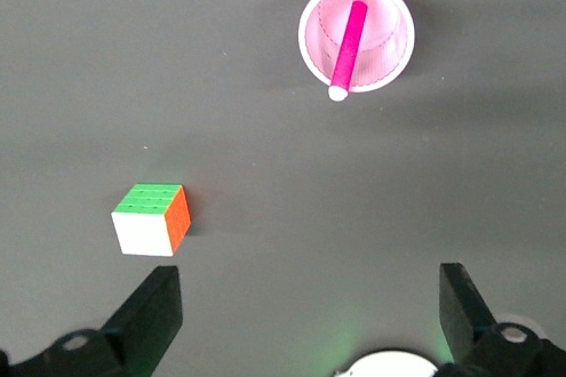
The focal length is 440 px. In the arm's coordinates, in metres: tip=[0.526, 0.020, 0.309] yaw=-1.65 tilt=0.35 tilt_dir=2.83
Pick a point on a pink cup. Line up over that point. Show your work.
Pink cup: pixel (383, 46)
Where the gripper would land: (349, 84)
Offset right in the image ≈ 0.030 m
Offset up in the image ≈ 0.015 m
Image right, in the arm's axes = (cos(yaw), sin(yaw)) = (cos(-1.65), sin(-1.65)) = (-0.079, -0.997)
Image up, in the arm's axes = (-sin(yaw), cos(yaw)) = (0.997, -0.079)
Move = offset right * image right + offset up * image up = 0.030 * (-0.079, -0.997) + 0.015 * (0.997, -0.079) = (0.013, -0.031) m
Target = tip + move = (0.526, 0.020) + (0.013, -0.031) = (0.539, -0.011) m
Length of the move = sqrt(0.013^2 + (-0.031)^2) = 0.034 m
Already lined up (within 0.02 m)? 0.034 >= 0.02, so no
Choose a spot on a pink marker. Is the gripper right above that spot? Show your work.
Pink marker: pixel (340, 86)
Where the gripper would land: (349, 84)
Offset right in the image ≈ -0.003 m
Offset up in the image ≈ 0.019 m
Image right, in the arm's axes = (cos(yaw), sin(yaw)) = (cos(-1.65), sin(-1.65)) = (-0.079, -0.997)
Image up, in the arm's axes = (-sin(yaw), cos(yaw)) = (0.997, -0.079)
Move = offset right * image right + offset up * image up = -0.003 * (-0.079, -0.997) + 0.019 * (0.997, -0.079) = (0.019, 0.001) m
Target = tip + move = (0.526, 0.020) + (0.019, 0.001) = (0.545, 0.021) m
Length of the move = sqrt(0.019^2 + 0.001^2) = 0.019 m
Lined up (within 0.02 m)? 0.019 < 0.02, so yes
